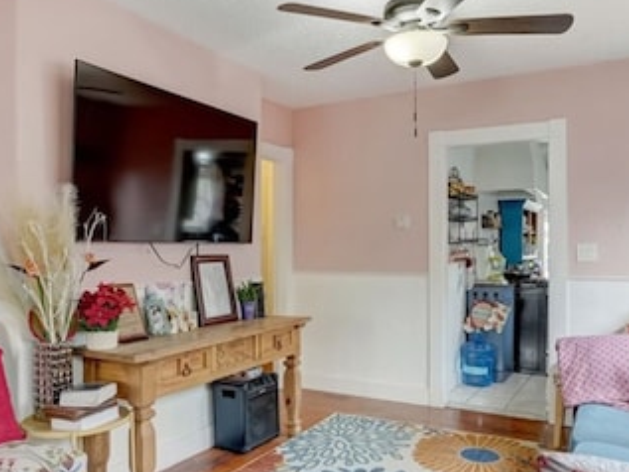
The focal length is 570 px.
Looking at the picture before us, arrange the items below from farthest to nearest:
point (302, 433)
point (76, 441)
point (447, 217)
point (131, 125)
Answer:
point (447, 217) > point (302, 433) > point (131, 125) > point (76, 441)

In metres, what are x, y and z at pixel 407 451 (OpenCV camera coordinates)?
(0.56, 1.31, 3.38)

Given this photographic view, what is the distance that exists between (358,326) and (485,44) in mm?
2392

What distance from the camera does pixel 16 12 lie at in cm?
257

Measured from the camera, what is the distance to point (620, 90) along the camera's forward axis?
3.92 metres

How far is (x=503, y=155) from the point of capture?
22.6 ft

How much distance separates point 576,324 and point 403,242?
1.41 m

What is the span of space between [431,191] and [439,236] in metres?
0.36

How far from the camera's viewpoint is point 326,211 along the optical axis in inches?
196

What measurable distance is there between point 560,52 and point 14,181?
3.31m

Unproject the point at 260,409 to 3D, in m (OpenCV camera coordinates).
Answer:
(-0.34, 1.09, 3.51)

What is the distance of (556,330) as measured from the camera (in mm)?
3999

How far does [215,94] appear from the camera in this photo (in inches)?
148

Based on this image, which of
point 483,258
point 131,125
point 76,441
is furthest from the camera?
point 483,258

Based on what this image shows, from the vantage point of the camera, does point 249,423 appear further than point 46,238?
Yes

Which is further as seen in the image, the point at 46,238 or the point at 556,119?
the point at 556,119

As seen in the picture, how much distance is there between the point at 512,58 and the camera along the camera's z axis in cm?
388

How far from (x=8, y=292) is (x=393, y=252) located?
2956 mm

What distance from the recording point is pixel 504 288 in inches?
216

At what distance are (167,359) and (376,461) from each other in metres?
1.38

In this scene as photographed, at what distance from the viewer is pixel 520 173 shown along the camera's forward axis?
6827mm

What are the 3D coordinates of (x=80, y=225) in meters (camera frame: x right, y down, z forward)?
(-1.16, -0.05, 2.80)

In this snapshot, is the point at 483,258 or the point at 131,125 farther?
the point at 483,258
